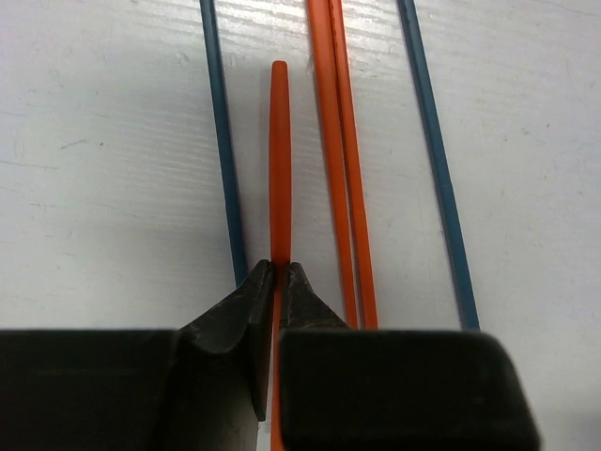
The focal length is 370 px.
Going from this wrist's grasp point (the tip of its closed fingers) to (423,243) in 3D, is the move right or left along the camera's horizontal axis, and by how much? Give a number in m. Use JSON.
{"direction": "right", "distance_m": 0.063}

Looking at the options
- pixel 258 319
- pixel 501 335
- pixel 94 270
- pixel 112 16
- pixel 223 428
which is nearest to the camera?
pixel 223 428

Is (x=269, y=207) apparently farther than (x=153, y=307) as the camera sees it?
No

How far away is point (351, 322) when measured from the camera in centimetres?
17.7

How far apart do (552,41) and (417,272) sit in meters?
0.103

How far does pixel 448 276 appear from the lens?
171 mm

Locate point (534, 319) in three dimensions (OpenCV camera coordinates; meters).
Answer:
(0.123, 0.046, 0.186)

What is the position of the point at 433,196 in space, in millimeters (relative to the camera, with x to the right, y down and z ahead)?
(59, -14, 155)

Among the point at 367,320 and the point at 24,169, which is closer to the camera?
the point at 24,169

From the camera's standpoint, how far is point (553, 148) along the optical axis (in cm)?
15.0

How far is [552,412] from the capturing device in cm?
21.5

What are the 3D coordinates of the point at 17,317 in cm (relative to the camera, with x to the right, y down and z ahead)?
(-12.7, 4.0, 16.7)

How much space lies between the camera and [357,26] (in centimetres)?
12.7

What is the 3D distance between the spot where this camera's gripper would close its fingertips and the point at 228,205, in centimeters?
3.4

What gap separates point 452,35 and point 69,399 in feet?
0.492

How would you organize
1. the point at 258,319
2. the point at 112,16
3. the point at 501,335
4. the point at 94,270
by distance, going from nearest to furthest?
the point at 258,319
the point at 112,16
the point at 94,270
the point at 501,335

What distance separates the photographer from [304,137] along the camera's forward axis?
0.141 meters

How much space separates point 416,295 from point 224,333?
0.122 meters

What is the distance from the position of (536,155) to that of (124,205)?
17.0 cm

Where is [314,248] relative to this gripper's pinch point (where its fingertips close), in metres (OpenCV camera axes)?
(0.014, -0.008, 0.012)

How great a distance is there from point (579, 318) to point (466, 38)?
15.3 cm

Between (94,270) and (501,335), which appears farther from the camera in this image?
(501,335)

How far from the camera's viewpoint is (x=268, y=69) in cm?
13.1

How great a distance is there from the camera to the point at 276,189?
5.58 inches

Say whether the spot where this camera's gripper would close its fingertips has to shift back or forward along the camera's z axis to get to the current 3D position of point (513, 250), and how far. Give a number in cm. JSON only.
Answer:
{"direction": "forward", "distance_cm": 1.9}

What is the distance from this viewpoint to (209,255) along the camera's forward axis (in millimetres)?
160

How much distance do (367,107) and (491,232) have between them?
0.081 m
